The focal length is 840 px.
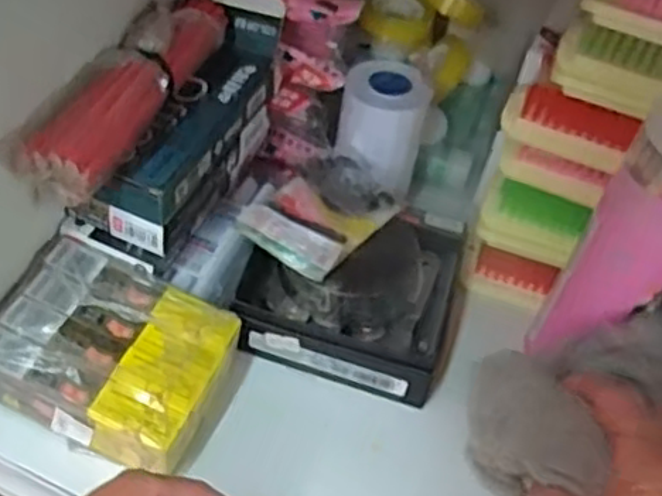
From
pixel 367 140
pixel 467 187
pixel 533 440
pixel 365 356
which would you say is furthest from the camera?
pixel 467 187

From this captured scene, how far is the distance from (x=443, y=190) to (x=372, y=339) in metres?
0.19

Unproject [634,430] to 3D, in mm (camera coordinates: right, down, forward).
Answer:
(146, 89, 431)

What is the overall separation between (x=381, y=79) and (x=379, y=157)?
5.3cm

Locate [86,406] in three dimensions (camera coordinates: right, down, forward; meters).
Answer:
(-0.135, 0.088, 0.450)

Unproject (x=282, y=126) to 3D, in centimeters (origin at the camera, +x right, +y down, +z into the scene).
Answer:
(-3.8, -9.3, 64.0)

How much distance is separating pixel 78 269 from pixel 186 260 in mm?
75

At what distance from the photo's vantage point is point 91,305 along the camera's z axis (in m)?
0.49

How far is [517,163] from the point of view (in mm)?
553

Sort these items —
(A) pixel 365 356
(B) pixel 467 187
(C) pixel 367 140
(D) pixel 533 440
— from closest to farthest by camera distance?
(D) pixel 533 440
(A) pixel 365 356
(C) pixel 367 140
(B) pixel 467 187

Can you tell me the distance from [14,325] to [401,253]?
0.24 metres

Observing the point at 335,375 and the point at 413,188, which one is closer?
the point at 335,375

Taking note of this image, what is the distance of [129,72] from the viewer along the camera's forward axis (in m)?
0.48

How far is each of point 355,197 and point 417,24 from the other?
0.17 m

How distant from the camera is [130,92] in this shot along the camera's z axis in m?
0.47

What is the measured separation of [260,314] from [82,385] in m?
0.12

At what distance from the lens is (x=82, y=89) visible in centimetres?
47.2

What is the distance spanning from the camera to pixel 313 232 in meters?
0.52

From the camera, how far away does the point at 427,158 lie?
67.3 cm

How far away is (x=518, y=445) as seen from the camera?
1.475 feet

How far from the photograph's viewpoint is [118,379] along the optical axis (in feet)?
1.50

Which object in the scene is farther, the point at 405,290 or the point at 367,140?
the point at 367,140

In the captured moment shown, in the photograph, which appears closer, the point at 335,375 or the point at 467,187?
the point at 335,375
